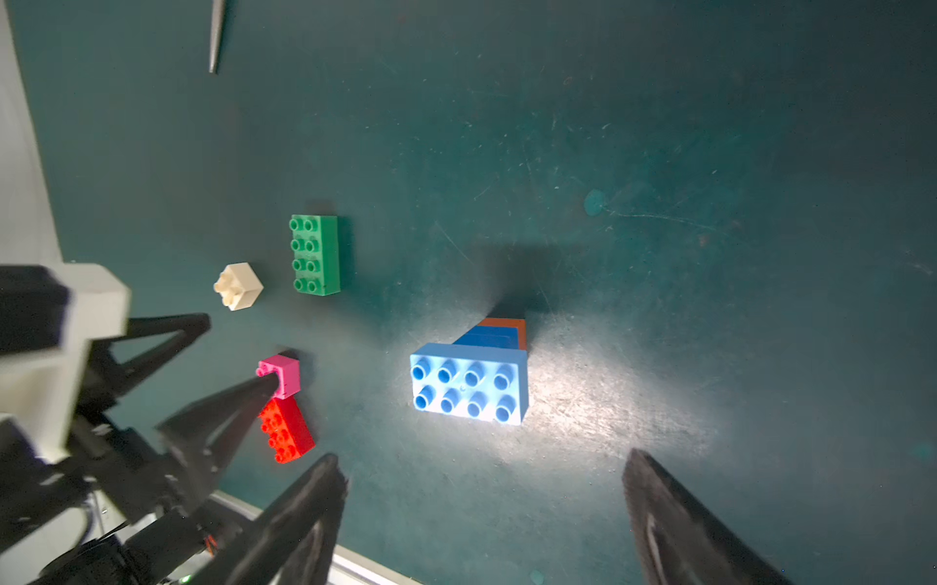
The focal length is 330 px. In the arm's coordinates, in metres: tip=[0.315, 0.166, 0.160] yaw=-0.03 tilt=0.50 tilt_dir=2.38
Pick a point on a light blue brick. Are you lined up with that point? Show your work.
Light blue brick: pixel (499, 366)
Where the gripper would land: (557, 335)
Error right in the image ≈ -0.018 m
Error up in the image ≈ 0.002 m
Image right, in the arm's axes = (cos(yaw), sin(yaw)) = (cos(-0.03), sin(-0.03)) = (1.000, -0.030)
Image up, in the arm's axes = (-sin(yaw), cos(yaw)) = (0.030, 1.000)
Move = error right × image right + error up × image up = -0.018 × (1.000, -0.030) + 0.002 × (0.030, 1.000) = (-0.018, 0.003) m
Target = tip + move = (0.315, 0.166) + (-0.018, 0.003) = (0.297, 0.169) m
Distance to move = √((-0.018)² + 0.003²) = 0.018 m
Lined up (within 0.02 m)? 0.018 < 0.02, so yes
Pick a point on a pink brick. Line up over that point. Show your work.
Pink brick: pixel (291, 382)
Where the gripper would land: (557, 335)
Error right in the image ≈ -0.263 m
Error up in the image ≈ -0.074 m
Image right, in the arm's axes = (cos(yaw), sin(yaw)) = (cos(-0.03), sin(-0.03)) = (1.000, -0.030)
Image up, in the arm's axes = (-sin(yaw), cos(yaw)) = (0.030, 1.000)
Move = error right × image right + error up × image up = -0.263 × (1.000, -0.030) + (-0.074) × (0.030, 1.000) = (-0.265, -0.066) m
Target = tip + move = (0.315, 0.166) + (-0.265, -0.066) = (0.050, 0.100) m
Distance to move = √((-0.265)² + (-0.066)²) = 0.273 m
Lined up before the move (within 0.02 m)? 0.273 ≥ 0.02, so no
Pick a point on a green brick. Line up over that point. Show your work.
Green brick: pixel (314, 244)
Where the gripper would land: (557, 335)
Error right in the image ≈ -0.203 m
Error up in the image ≈ 0.058 m
Image right, in the arm's axes = (cos(yaw), sin(yaw)) = (cos(-0.03), sin(-0.03)) = (1.000, -0.030)
Image up, in the arm's axes = (-sin(yaw), cos(yaw)) = (0.030, 1.000)
Move = error right × image right + error up × image up = -0.203 × (1.000, -0.030) + 0.058 × (0.030, 1.000) = (-0.201, 0.064) m
Target = tip + move = (0.315, 0.166) + (-0.201, 0.064) = (0.114, 0.230) m
Distance to move = √((-0.201)² + 0.064²) = 0.211 m
Lined up before the move (within 0.02 m)? 0.211 ≥ 0.02, so no
